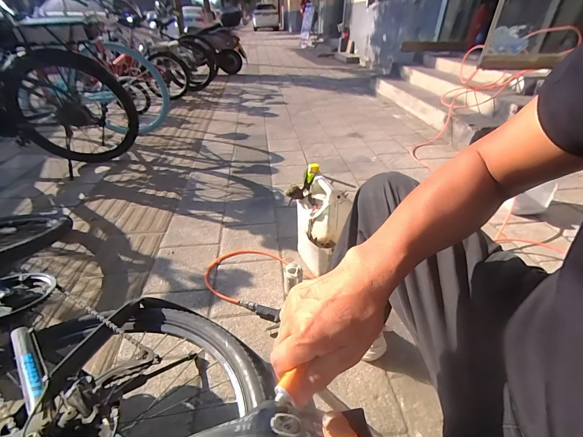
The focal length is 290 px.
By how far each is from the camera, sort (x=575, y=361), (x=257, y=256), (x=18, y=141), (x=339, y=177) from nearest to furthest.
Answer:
(x=575, y=361) → (x=257, y=256) → (x=339, y=177) → (x=18, y=141)

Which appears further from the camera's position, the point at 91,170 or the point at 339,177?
the point at 91,170

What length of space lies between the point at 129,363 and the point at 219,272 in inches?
21.17

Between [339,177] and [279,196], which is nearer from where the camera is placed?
[279,196]

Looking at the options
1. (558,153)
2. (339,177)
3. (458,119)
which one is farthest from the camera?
(458,119)

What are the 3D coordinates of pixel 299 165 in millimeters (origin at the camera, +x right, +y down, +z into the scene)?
(51, -331, 1803)

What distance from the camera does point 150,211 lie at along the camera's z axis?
1.44 metres

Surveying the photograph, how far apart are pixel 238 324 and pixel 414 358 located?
486mm

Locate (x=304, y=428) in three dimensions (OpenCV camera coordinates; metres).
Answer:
(0.013, 0.208, 0.287)

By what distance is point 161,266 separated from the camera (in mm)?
1090

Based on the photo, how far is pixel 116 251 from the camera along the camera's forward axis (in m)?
1.19

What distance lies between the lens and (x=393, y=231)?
0.33 m

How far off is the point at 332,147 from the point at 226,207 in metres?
1.01

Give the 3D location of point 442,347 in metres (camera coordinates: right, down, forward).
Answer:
(0.182, 0.156, 0.350)

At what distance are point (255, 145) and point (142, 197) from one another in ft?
2.89

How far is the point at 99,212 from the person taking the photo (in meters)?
1.47

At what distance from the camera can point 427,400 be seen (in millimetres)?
693

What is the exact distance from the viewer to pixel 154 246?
3.914ft

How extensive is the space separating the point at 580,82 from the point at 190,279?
1.03 meters

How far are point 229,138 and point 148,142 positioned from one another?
68.0 cm

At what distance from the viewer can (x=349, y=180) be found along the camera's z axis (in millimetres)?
1658

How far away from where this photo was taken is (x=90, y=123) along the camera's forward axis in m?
2.03
